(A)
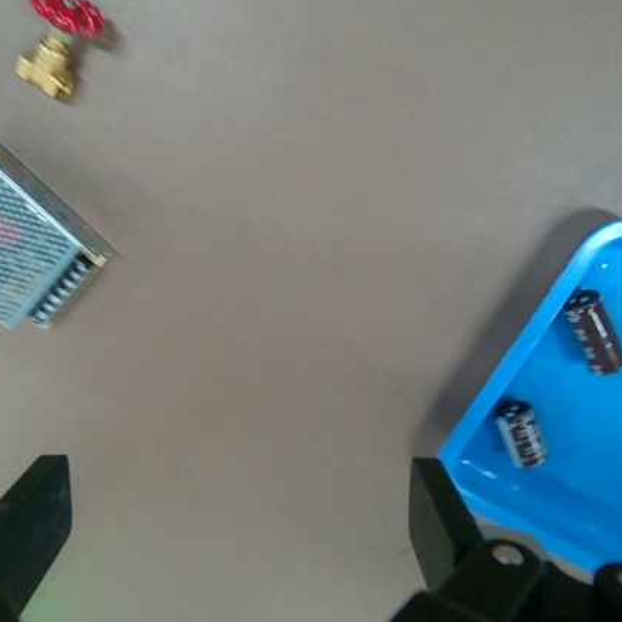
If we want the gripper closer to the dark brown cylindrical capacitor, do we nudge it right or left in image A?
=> right
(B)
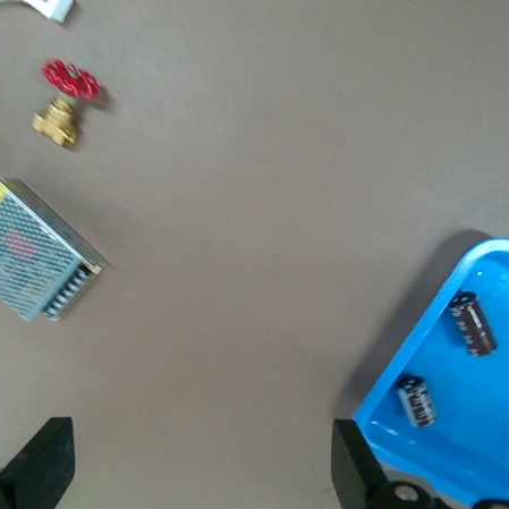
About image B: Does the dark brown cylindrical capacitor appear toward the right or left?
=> right
